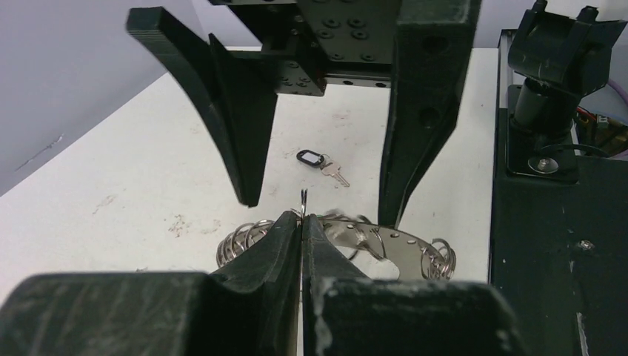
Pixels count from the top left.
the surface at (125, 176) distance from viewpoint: 498 millimeters.
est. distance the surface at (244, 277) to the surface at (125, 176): 507 millimeters.
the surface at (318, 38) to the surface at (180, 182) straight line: 387 millimeters.
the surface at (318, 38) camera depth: 137 millimeters.
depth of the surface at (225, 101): 168 millimeters.
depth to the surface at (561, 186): 350 millimeters.
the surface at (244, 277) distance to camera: 75 millimeters.
